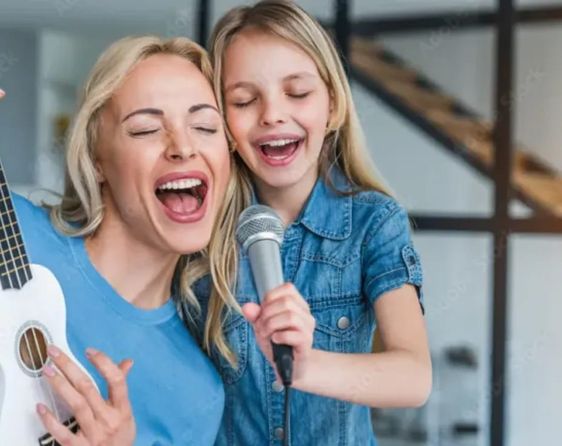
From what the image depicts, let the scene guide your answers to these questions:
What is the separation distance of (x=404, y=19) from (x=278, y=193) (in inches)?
92.1

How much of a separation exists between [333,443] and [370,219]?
11.8 inches

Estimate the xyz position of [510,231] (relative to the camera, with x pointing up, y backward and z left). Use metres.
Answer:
(-0.02, -2.47, -0.68)

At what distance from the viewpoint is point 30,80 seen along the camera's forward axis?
11.0 ft

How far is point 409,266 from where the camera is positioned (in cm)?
103

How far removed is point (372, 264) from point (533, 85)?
2.79 m

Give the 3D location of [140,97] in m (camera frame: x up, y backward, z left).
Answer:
(0.15, -0.99, 0.17)

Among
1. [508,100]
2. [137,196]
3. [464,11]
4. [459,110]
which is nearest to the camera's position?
[137,196]

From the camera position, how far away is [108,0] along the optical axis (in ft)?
10.6

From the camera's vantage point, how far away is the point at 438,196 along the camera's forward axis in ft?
12.6

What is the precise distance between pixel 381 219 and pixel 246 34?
0.29 metres

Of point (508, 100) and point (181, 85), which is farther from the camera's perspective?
point (508, 100)

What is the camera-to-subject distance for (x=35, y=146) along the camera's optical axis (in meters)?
3.41

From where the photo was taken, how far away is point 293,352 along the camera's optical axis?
0.81 meters

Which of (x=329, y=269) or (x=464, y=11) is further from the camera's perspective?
(x=464, y=11)

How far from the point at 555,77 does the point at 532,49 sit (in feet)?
0.51

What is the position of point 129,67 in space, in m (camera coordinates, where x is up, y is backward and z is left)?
(0.19, -0.99, 0.18)

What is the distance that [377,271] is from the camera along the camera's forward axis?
3.43 feet

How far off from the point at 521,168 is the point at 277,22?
2.80 meters

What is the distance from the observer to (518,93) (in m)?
3.55

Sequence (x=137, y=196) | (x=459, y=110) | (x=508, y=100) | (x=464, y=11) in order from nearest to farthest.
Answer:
(x=137, y=196) < (x=508, y=100) < (x=464, y=11) < (x=459, y=110)

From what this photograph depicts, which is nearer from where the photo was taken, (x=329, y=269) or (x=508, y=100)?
(x=329, y=269)

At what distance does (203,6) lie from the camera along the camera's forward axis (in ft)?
9.29
